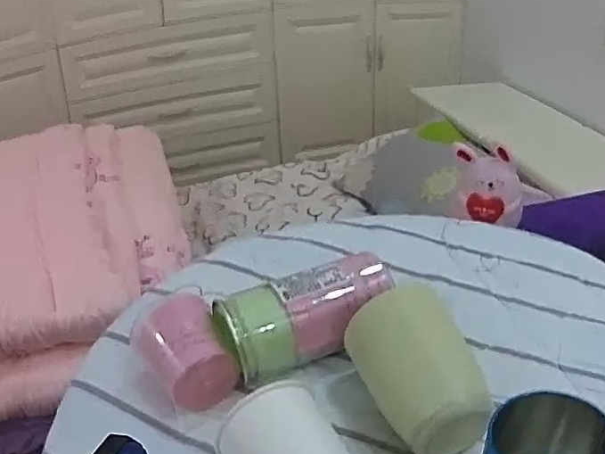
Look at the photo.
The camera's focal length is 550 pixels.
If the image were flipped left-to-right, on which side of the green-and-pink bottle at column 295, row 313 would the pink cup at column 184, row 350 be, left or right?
right
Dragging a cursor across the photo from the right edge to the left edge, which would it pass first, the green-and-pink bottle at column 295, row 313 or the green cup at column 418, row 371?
the green cup
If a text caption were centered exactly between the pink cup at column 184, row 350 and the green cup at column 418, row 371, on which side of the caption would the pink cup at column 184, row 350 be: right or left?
left
